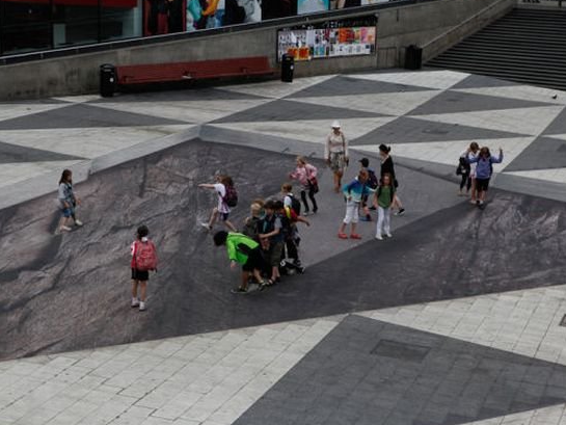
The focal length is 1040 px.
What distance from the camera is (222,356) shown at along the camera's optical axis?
14025 mm

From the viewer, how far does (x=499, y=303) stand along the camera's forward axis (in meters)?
16.4

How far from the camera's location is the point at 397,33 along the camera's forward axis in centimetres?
4116

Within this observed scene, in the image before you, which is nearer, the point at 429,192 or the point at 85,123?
the point at 429,192

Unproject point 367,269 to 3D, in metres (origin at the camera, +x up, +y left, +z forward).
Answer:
(-0.97, -1.43, 17.70)

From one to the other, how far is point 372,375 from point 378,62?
2831 cm

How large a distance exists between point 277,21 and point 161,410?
2636 cm

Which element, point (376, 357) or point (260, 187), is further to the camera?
point (260, 187)

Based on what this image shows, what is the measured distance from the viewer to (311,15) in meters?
38.3

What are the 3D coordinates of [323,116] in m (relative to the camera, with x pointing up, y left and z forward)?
(2.79, -1.18, 30.33)

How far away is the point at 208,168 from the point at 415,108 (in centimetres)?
1082

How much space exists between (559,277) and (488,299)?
1.85 meters

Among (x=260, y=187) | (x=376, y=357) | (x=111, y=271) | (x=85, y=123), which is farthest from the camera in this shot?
(x=85, y=123)

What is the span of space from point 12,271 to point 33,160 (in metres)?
6.49

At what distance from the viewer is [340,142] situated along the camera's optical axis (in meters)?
22.0

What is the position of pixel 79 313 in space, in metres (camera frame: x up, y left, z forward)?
(-1.49, 3.00, 15.34)

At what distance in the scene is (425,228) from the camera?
66.6 ft

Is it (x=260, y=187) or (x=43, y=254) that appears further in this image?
(x=260, y=187)

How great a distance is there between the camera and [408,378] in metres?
13.5

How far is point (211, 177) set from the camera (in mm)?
22882

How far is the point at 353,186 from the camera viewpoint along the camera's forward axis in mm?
18692

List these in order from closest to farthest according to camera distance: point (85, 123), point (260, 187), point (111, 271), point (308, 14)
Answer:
point (111, 271) < point (260, 187) < point (85, 123) < point (308, 14)

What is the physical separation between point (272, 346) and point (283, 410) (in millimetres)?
1989
